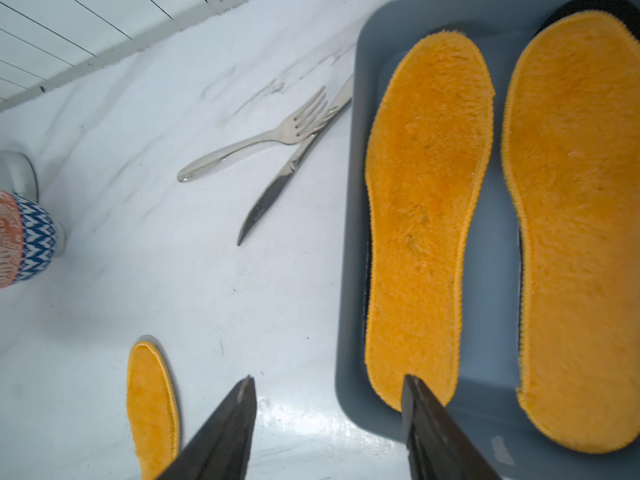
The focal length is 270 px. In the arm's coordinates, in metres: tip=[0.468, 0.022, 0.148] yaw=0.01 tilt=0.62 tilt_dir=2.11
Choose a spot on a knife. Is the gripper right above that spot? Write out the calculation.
Knife: pixel (272, 192)
Spot straight below the gripper: (379, 325)
Gap right in the image ≈ -0.107 m
Gap up in the image ≈ 0.103 m
Image right, in the arm's axes = (cos(yaw), sin(yaw)) = (cos(0.01), sin(0.01)) = (1.000, 0.010)
Image up, in the arm's axes = (-sin(yaw), cos(yaw)) = (-0.010, 1.000)
Move = gap right * image right + gap up * image up = -0.107 * (1.000, 0.010) + 0.103 * (-0.010, 1.000) = (-0.108, 0.102) m
Target = tip + move = (0.468, 0.022) + (-0.108, 0.102) = (0.360, 0.124) m
Length of the move = sqrt((-0.108)^2 + 0.102^2) = 0.149 m
Lined up (within 0.02 m)? 0.149 >= 0.02, so no
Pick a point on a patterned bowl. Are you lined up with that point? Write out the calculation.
Patterned bowl: pixel (18, 232)
Spot straight below the gripper: (379, 325)
Gap right in the image ≈ -0.428 m
Gap up in the image ≈ 0.071 m
Image right, in the arm's axes = (cos(yaw), sin(yaw)) = (cos(0.01), sin(0.01)) = (1.000, 0.010)
Image up, in the arm's axes = (-sin(yaw), cos(yaw)) = (-0.010, 1.000)
Move = gap right * image right + gap up * image up = -0.428 * (1.000, 0.010) + 0.071 * (-0.010, 1.000) = (-0.429, 0.067) m
Target = tip + move = (0.468, 0.022) + (-0.429, 0.067) = (0.039, 0.089) m
Length of the move = sqrt((-0.429)^2 + 0.067^2) = 0.434 m
Lined up (within 0.02 m)? 0.434 >= 0.02, so no
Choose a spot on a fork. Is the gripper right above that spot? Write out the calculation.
Fork: pixel (296, 127)
Spot straight below the gripper: (379, 325)
Gap right in the image ≈ -0.080 m
Gap up in the image ≈ 0.158 m
Image right, in the arm's axes = (cos(yaw), sin(yaw)) = (cos(0.01), sin(0.01)) = (1.000, 0.010)
Image up, in the arm's axes = (-sin(yaw), cos(yaw)) = (-0.010, 1.000)
Move = gap right * image right + gap up * image up = -0.080 * (1.000, 0.010) + 0.158 * (-0.010, 1.000) = (-0.082, 0.157) m
Target = tip + move = (0.468, 0.022) + (-0.082, 0.157) = (0.386, 0.179) m
Length of the move = sqrt((-0.082)^2 + 0.157^2) = 0.177 m
Lined up (within 0.02 m)? 0.177 >= 0.02, so no
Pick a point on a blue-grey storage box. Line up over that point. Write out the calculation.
Blue-grey storage box: pixel (485, 415)
Spot straight below the gripper: (379, 325)
Gap right in the image ≈ 0.068 m
Gap up in the image ≈ -0.056 m
Image right, in the arm's axes = (cos(yaw), sin(yaw)) = (cos(0.01), sin(0.01)) = (1.000, 0.010)
Image up, in the arm's axes = (-sin(yaw), cos(yaw)) = (-0.010, 1.000)
Move = gap right * image right + gap up * image up = 0.068 * (1.000, 0.010) + (-0.056) * (-0.010, 1.000) = (0.069, -0.055) m
Target = tip + move = (0.468, 0.022) + (0.069, -0.055) = (0.537, -0.033) m
Length of the move = sqrt(0.069^2 + (-0.055)^2) = 0.088 m
Lined up before moving (within 0.02 m)? 0.088 >= 0.02, so no
